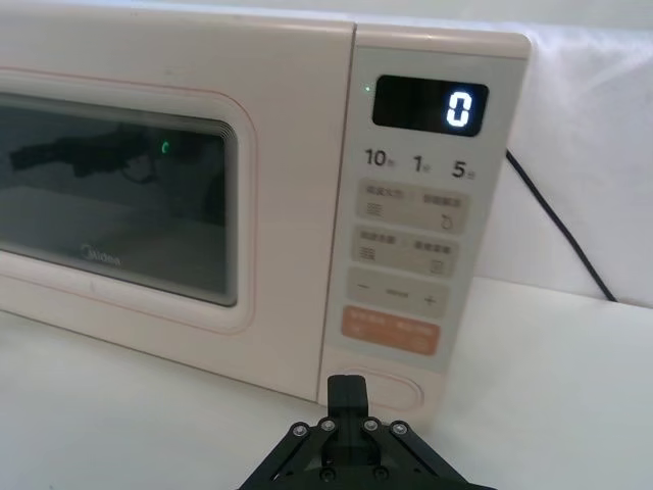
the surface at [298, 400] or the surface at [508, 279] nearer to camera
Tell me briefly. Looks like the surface at [298, 400].
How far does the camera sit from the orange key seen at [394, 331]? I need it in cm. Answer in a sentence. It's about 26.1 cm away.
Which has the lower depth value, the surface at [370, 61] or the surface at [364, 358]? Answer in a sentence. The surface at [370, 61] is nearer.
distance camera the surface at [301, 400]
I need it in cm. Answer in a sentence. It's about 31.1 cm away.
